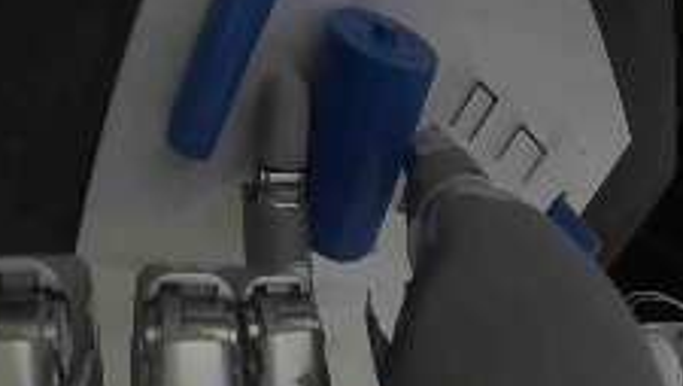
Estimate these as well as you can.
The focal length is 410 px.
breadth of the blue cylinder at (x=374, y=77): 2.8 cm.
